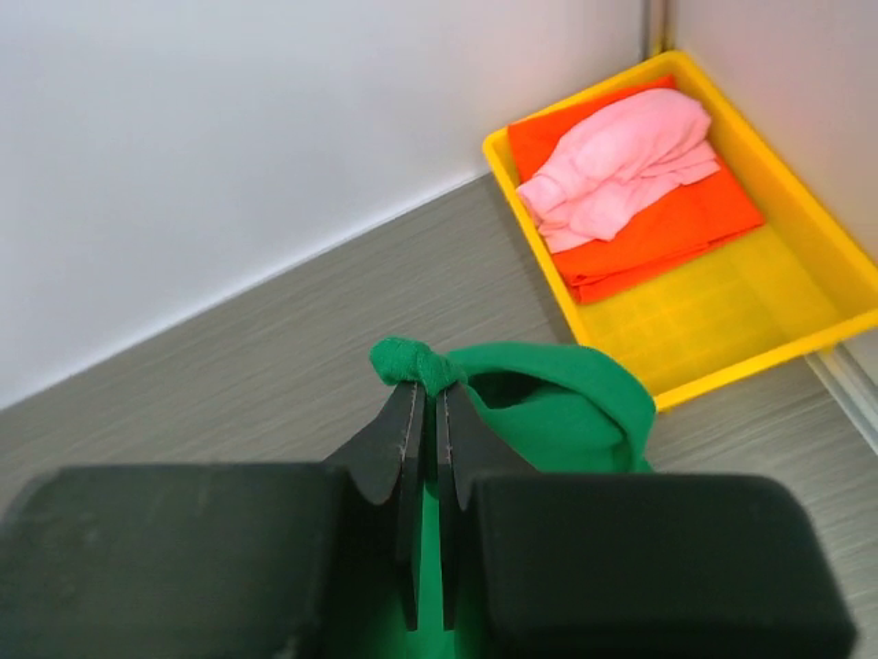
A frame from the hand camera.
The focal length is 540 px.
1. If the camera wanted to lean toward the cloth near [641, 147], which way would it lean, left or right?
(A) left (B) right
(B)
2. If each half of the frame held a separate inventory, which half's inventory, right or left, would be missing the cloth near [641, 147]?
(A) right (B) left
(B)
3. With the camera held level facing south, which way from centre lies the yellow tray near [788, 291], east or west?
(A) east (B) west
(B)
